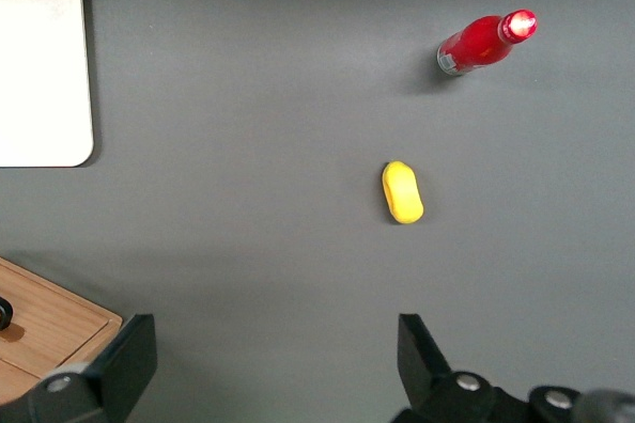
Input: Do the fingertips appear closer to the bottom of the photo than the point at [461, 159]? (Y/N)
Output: Y
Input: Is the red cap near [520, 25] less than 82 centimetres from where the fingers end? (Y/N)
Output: Y
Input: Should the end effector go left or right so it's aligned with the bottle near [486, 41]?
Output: right
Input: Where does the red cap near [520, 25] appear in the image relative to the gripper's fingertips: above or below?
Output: above
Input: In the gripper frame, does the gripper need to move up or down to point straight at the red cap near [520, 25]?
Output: up
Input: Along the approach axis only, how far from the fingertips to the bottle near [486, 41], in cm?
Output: 28.6 centimetres
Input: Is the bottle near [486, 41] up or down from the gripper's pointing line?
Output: up
